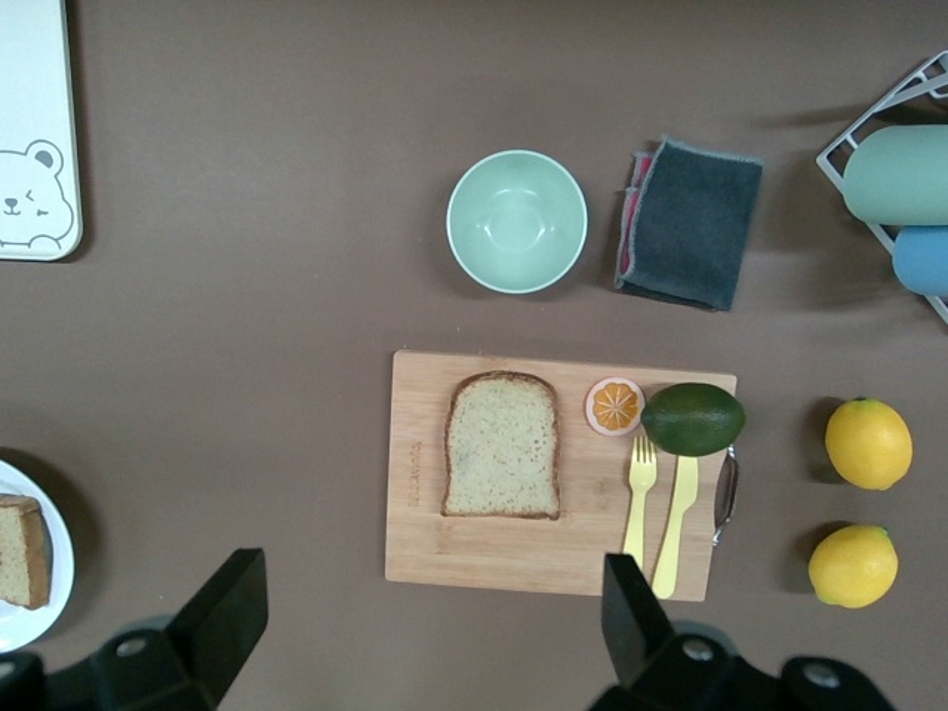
For pointing at the blue bowl @ column 519, row 221, the required shift in the wrist image is up.
Along where the gripper points, the separation between its tips and the cutting board @ column 482, row 551 is 402 millimeters.
From the lens, the blue bowl @ column 519, row 221 is about 535 millimeters away.
